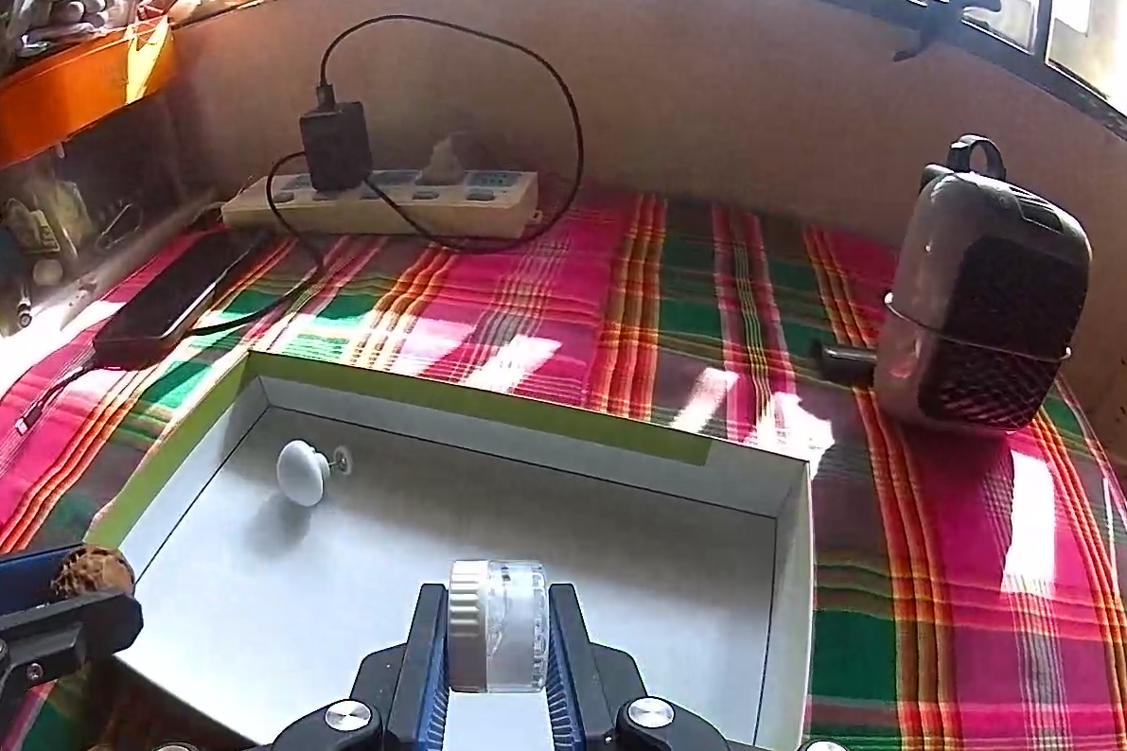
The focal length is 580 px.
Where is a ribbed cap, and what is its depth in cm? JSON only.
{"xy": [469, 626], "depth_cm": 10.1}
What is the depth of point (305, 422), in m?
0.263
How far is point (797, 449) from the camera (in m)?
0.240
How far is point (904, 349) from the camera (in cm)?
22.1
